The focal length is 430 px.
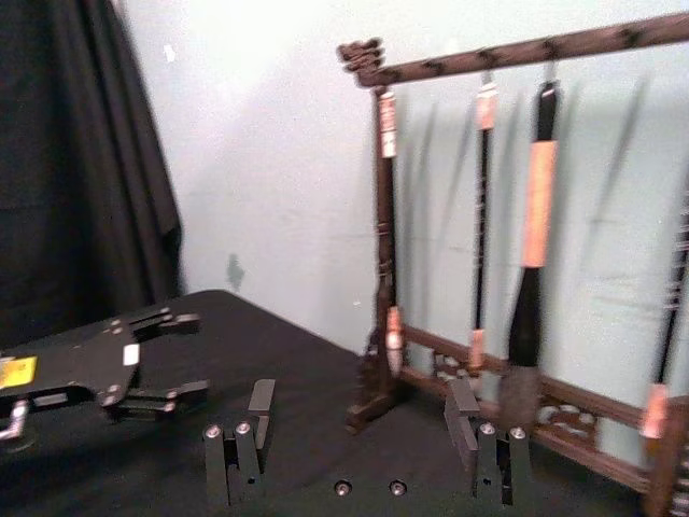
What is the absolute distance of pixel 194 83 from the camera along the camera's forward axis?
73.0 centimetres

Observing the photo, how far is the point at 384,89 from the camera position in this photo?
1.137 feet

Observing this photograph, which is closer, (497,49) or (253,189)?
(497,49)

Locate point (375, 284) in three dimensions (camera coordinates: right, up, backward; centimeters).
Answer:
(4.1, -3.2, -52.2)

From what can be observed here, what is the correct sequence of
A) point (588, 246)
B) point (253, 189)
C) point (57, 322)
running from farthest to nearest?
point (57, 322) → point (253, 189) → point (588, 246)

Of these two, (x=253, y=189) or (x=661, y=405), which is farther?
(x=253, y=189)

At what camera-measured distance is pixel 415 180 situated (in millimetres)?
432

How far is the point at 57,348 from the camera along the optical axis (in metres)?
0.330

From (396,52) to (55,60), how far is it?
2.383ft

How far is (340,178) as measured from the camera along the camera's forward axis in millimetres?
520

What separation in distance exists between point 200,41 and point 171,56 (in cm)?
12.2

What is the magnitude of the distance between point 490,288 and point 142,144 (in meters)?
0.781

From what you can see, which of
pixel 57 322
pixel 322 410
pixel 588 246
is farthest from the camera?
pixel 57 322

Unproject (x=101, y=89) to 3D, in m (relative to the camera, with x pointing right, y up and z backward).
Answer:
(-0.475, 0.334, -0.831)

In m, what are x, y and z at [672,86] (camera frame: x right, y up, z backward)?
(0.207, 0.108, -0.263)

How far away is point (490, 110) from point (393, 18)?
18.3 cm

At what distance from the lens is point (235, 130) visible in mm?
673

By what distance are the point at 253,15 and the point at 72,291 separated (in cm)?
66.7

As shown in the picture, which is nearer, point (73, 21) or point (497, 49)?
point (497, 49)

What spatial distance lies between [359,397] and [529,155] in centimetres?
27.4

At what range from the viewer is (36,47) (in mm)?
772

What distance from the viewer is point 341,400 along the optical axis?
479 mm

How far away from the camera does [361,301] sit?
548mm
